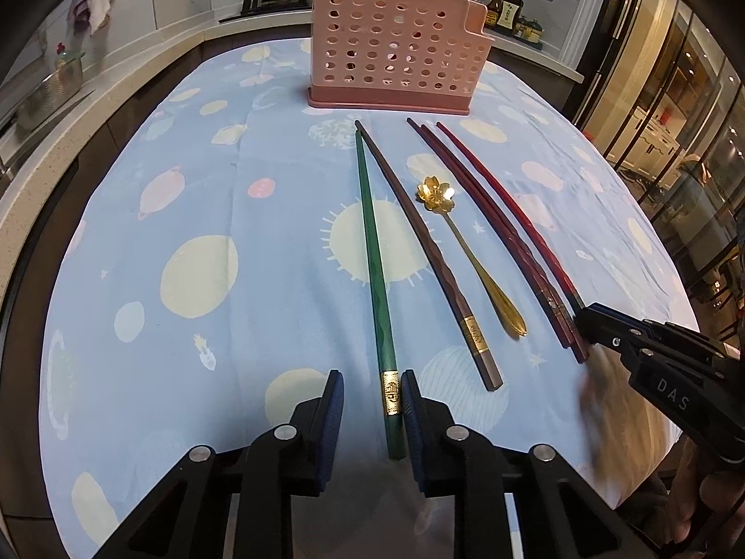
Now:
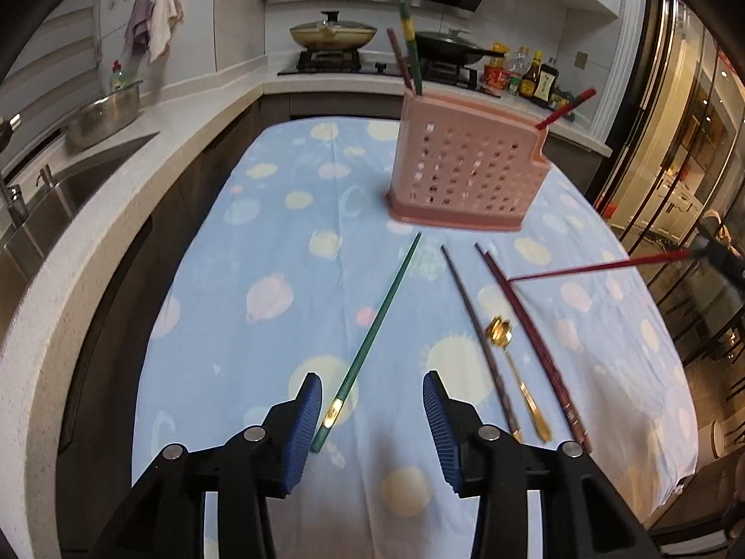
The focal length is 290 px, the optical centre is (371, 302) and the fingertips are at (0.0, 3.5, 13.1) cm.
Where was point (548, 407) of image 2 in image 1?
[515, 288]
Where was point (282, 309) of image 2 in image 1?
[172, 198]
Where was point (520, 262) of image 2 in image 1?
[466, 137]
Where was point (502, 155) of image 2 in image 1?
[426, 24]
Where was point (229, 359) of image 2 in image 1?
[115, 260]
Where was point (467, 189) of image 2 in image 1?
[390, 63]
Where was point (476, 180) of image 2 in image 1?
[400, 53]
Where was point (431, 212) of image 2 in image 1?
[354, 92]
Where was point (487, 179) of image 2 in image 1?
[413, 51]
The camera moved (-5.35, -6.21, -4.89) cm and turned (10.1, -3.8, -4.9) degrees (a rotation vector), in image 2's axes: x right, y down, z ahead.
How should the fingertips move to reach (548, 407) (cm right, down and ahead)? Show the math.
In image 1: (515, 288)
Lens distortion: too large to triangulate
Depth by eye ≈ 20.3 cm
Right of the camera ≈ 15.3 cm
Down from the camera ≈ 9.0 cm
From the fingertips = (right, down, depth) − fingertips = (15.3, 9.0, 20.3) − (0.0, 3.5, 13.1) = (15.3, 5.5, 7.2) cm
Between the fingers? no
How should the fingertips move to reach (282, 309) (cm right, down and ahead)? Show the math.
In image 1: (172, 198)
Lens distortion: too large to triangulate
Depth by eye ≈ 23.4 cm
Right of the camera ≈ -7.4 cm
Down from the camera ≈ 0.5 cm
From the fingertips = (right, down, depth) − fingertips = (-7.4, 0.5, 23.4) − (0.0, 3.5, 13.1) = (-7.4, -3.0, 10.3) cm
Between the fingers? no
